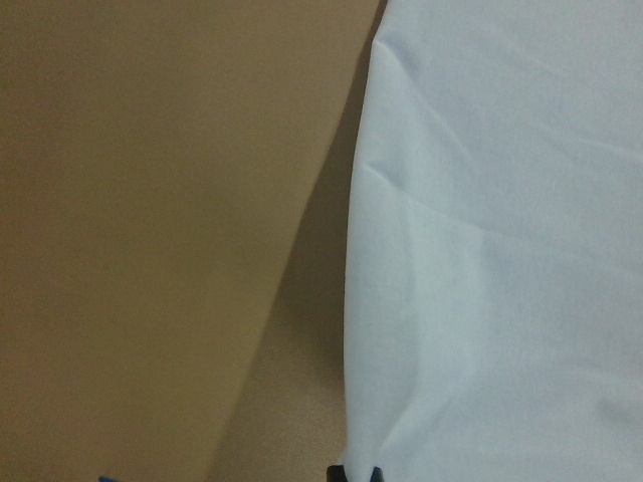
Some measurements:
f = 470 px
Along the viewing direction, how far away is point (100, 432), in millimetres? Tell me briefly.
From where the picture was taken, point (100, 432) is about 219 millimeters away.

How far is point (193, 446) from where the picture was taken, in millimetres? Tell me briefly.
From where the picture was taken, point (193, 446) is about 223 millimeters away.

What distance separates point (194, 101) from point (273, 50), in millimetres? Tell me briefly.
Point (273, 50) lies at a distance from point (194, 101) of about 46 millimeters.

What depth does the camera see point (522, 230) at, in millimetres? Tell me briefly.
From where the picture was taken, point (522, 230) is about 236 millimeters away.

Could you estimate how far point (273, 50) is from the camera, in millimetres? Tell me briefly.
In this image, the depth of point (273, 50) is roughly 228 millimeters.

